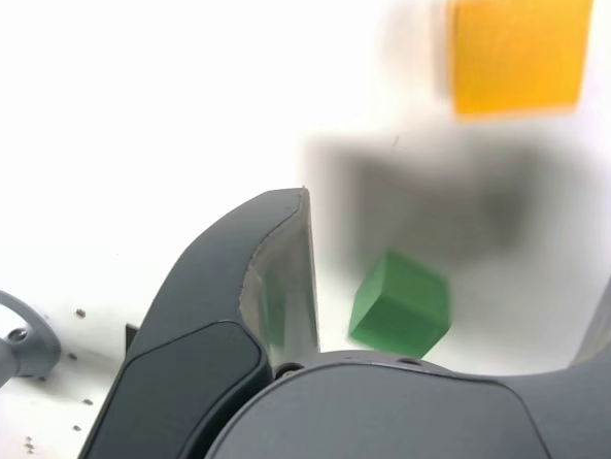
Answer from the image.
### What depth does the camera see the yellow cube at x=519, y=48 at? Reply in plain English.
The distance from the camera to the yellow cube at x=519, y=48 is 0.132 m.

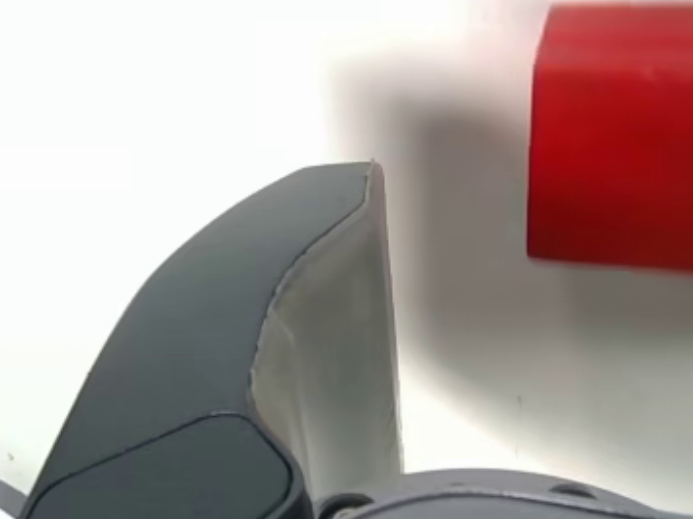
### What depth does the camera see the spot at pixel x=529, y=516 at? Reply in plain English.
The distance from the camera to the spot at pixel x=529, y=516 is 0.059 m.

